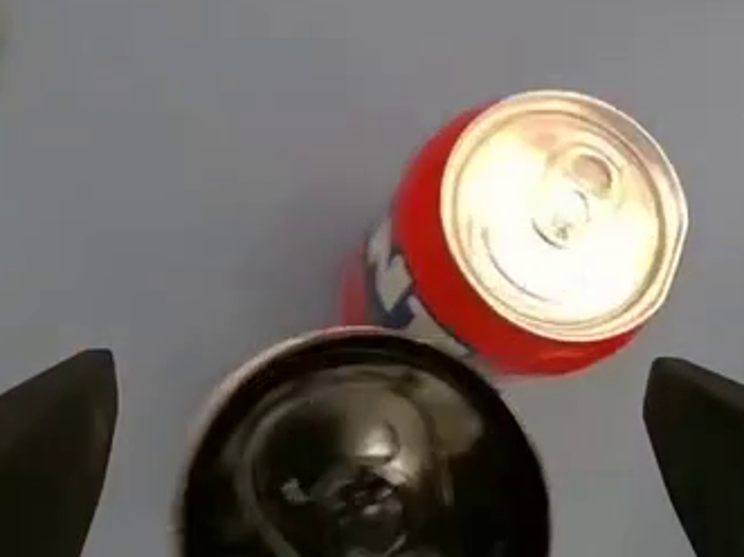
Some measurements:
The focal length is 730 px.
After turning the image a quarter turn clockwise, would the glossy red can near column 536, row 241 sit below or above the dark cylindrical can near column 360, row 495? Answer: below
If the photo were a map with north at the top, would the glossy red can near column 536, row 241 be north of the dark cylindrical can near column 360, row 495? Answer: yes
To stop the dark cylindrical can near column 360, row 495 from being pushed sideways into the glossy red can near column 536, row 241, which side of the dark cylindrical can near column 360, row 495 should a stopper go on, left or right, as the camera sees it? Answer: right
